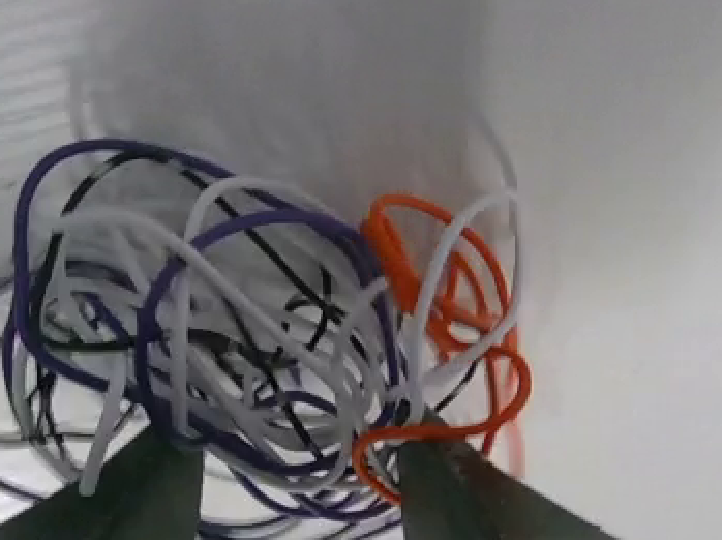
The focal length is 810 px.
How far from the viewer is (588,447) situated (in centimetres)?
19.5

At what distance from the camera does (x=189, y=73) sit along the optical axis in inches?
4.87

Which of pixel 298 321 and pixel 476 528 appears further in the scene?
pixel 298 321

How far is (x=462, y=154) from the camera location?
5.46 inches

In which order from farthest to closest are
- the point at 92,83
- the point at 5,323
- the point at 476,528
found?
1. the point at 5,323
2. the point at 92,83
3. the point at 476,528

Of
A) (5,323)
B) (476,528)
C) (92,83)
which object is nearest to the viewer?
(476,528)

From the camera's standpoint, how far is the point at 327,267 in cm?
13.8

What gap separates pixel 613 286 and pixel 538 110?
0.045m

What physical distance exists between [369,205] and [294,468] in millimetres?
47

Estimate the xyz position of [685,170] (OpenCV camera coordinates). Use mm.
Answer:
(57, -17, 147)

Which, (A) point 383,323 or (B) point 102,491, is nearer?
(B) point 102,491

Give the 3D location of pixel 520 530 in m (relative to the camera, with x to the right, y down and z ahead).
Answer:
(0.017, 0.027, 0.085)

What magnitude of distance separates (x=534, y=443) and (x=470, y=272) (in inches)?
2.42

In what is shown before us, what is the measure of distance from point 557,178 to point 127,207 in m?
0.073

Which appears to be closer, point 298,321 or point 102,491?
point 102,491

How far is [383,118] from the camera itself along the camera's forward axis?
0.436 feet

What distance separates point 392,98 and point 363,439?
0.056 metres

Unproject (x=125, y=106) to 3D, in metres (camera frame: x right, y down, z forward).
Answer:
(-0.037, -0.025, 0.125)

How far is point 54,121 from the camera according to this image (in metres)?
0.125

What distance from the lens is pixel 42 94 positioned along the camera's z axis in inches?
4.82

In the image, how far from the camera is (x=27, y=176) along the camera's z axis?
129mm

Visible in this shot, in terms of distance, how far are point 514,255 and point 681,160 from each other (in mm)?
33

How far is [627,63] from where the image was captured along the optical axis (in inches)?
5.20
